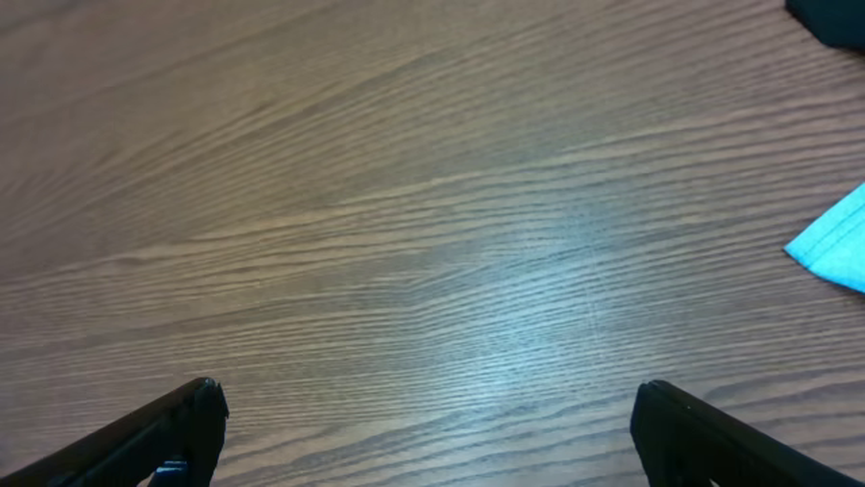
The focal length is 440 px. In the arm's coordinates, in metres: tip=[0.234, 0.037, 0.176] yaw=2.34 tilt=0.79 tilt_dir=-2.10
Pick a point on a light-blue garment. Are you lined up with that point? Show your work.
Light-blue garment: pixel (827, 249)
Where the gripper would land if lowered vertically: (510, 394)
Gap right in the image ~ 0.179 m
Gap up in the image ~ 0.077 m
Image right, in the arm's axes = (cos(yaw), sin(yaw)) = (cos(2.34), sin(2.34)) = (-0.696, 0.718)
Image up, in the arm's axes = (-sin(yaw), cos(yaw)) = (-0.718, -0.696)
Move = gap right * image right + gap up * image up = 0.179 * (-0.696, 0.718) + 0.077 * (-0.718, -0.696) = (-0.180, 0.075) m
Target = tip + move = (0.234, 0.037) + (-0.180, 0.075) = (0.054, 0.112) m
Length of the move = sqrt((-0.180)**2 + 0.075**2) = 0.195 m
Lined up (within 0.02 m)? 0.195 >= 0.02, so no
